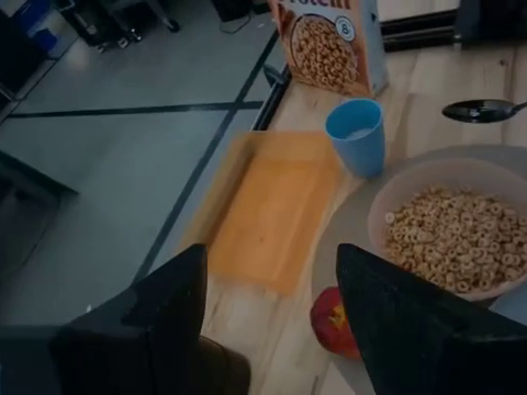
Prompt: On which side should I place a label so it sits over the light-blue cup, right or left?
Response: Right

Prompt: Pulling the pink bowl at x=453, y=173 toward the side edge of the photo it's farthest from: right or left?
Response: Left

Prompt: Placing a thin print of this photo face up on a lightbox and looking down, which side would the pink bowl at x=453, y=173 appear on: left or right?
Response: Right

